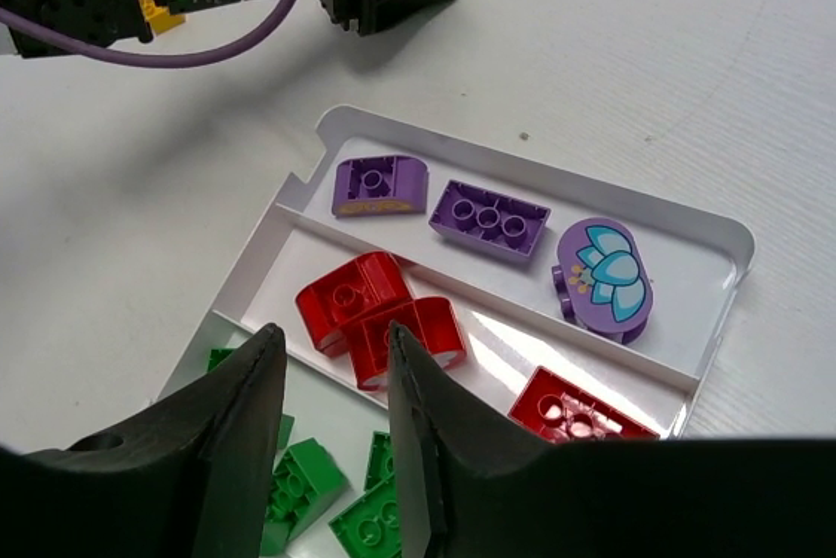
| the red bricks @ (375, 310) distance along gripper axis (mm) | 105 |
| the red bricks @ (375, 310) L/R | right |
